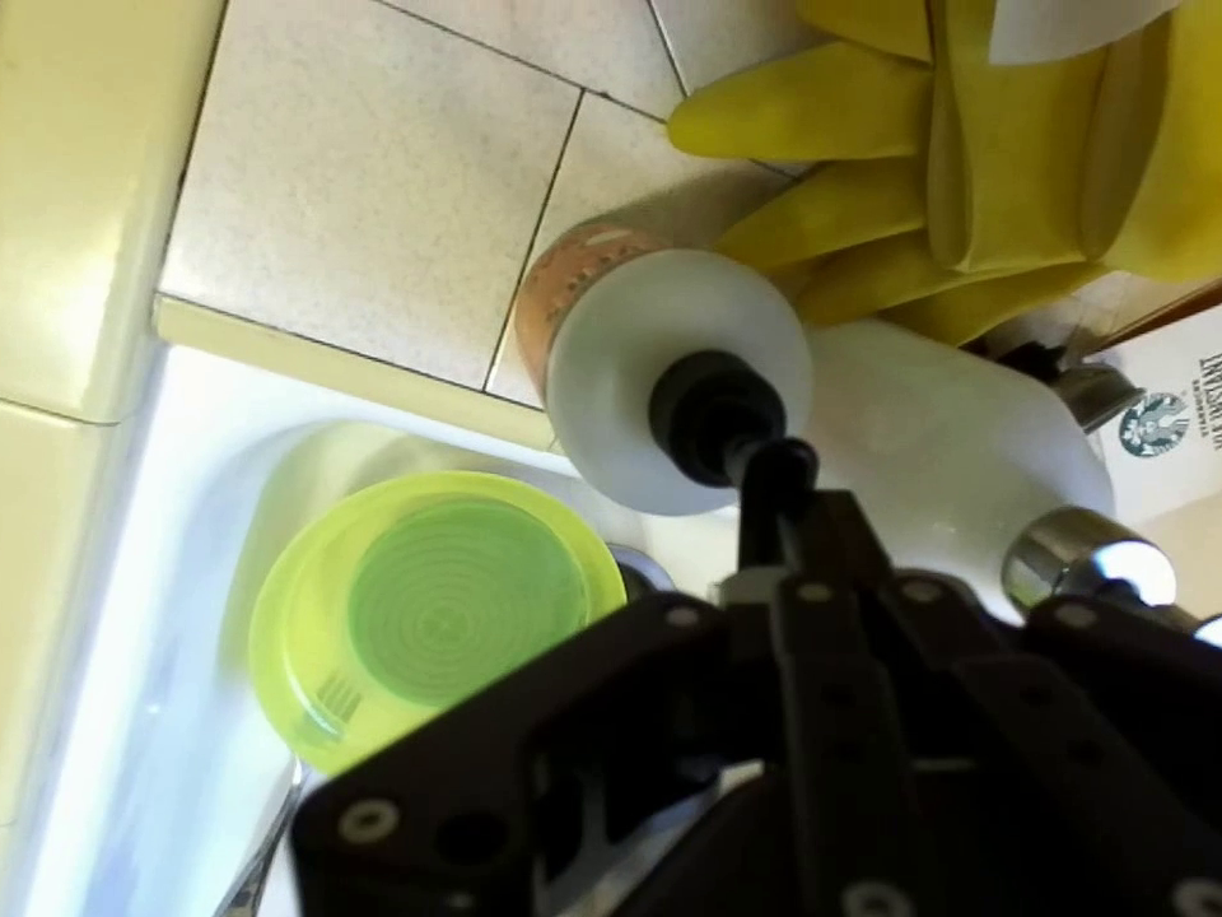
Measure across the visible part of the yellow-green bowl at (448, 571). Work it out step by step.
Actual span ≈ 17.4 cm
Opposite edges: (254, 688), (563, 504)
Apparent span = √((563 - 254)² + (688 - 504)²) = 360 px
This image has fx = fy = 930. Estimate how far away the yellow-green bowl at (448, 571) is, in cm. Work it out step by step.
Depth = focal length × actual span / apparent span = 930 × 17.4 / 360 = 44.9 cm
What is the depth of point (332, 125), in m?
0.292
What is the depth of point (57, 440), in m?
0.297
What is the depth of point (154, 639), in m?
0.362
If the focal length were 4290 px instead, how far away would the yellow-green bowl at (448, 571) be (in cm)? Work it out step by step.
Depth = focal length × actual span / apparent span = 4290 × 17.4 / 360 = 207.3 cm
